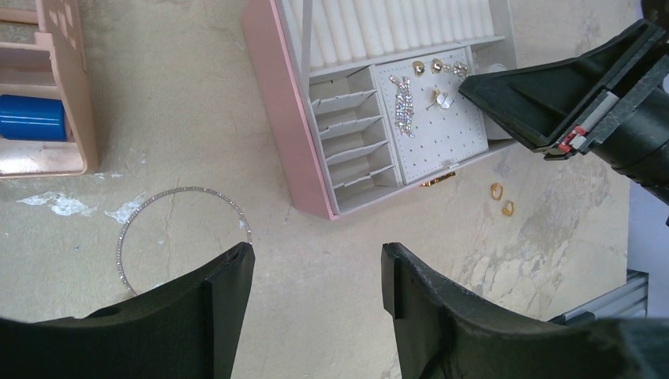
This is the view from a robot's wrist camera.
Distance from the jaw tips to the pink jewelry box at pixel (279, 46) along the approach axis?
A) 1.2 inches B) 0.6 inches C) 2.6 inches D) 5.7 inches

D

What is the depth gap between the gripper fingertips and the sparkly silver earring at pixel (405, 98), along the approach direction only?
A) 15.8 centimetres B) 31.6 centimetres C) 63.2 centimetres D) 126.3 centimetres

A

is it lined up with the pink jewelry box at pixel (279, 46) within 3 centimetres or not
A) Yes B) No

B

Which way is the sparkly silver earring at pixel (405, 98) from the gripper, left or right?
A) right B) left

A

